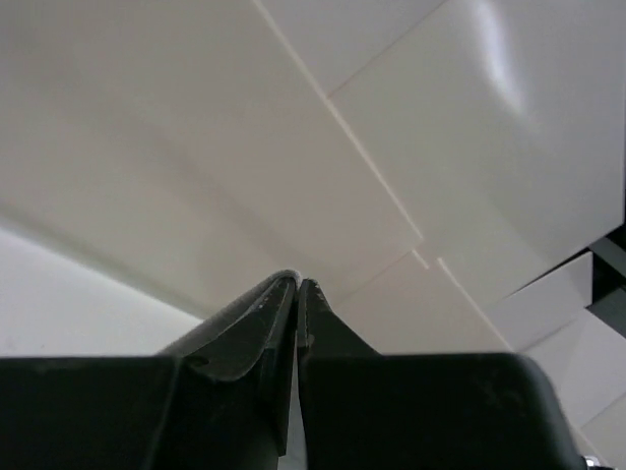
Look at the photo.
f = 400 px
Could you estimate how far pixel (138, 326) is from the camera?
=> about 74.0cm
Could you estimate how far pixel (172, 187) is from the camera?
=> about 73.1cm
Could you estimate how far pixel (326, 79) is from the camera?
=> about 71.5cm
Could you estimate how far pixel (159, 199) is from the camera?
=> about 73.8cm
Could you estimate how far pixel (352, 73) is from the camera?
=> about 72.4cm
